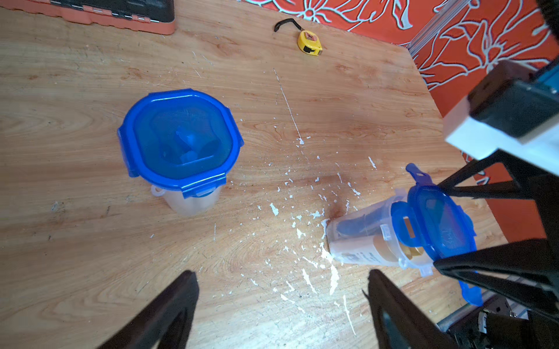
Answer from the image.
Is the blue lid seen at (435, 223) left or right of the gripper, and by how much?
15 centimeters right.
What forward advance puts the fingertips level with the blue lid seen at (435, 223)?
Approx. 9 centimeters.
Horizontally speaking, is the yellow-capped white bottle seen at (363, 255) right of the tool tip? (yes/no)
Yes.
